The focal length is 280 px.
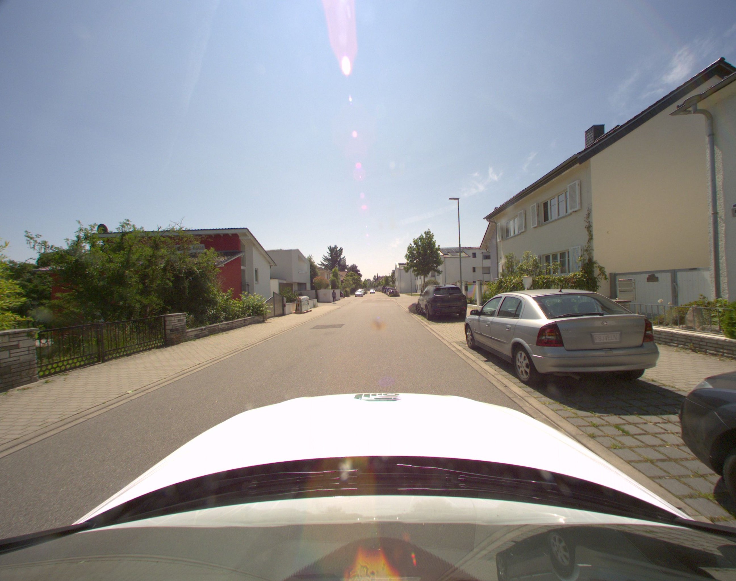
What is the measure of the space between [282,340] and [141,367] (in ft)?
12.6

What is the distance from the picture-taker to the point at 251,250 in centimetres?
2281

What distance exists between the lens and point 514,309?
4678 mm

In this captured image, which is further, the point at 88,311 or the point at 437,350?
the point at 88,311

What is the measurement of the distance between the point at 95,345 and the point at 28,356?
1862 millimetres

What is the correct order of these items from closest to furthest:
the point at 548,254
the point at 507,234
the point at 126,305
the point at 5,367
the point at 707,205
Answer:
the point at 5,367
the point at 707,205
the point at 126,305
the point at 548,254
the point at 507,234

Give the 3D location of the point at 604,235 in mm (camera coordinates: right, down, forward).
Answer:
(9788, -2255, 11649)

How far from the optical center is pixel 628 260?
1165 cm

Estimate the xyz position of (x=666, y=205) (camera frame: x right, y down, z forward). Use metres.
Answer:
(12.38, -3.46, 11.60)

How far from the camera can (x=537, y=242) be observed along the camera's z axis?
15721 mm

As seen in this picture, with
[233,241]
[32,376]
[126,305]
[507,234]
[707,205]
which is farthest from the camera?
[233,241]

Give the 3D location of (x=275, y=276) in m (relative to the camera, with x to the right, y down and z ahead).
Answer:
(-12.12, -1.53, 34.10)

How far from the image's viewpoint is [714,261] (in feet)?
24.9

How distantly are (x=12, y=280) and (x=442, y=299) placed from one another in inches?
486

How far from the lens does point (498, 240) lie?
20498 mm

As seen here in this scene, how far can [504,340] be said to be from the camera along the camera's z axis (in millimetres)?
4791

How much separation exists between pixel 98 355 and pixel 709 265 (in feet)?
52.8

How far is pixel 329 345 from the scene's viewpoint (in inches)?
310

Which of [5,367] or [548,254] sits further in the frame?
[548,254]

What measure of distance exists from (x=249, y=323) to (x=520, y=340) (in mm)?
12377

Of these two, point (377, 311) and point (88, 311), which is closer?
point (88, 311)

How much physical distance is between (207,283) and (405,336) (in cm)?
828

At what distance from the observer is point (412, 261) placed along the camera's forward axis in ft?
60.6
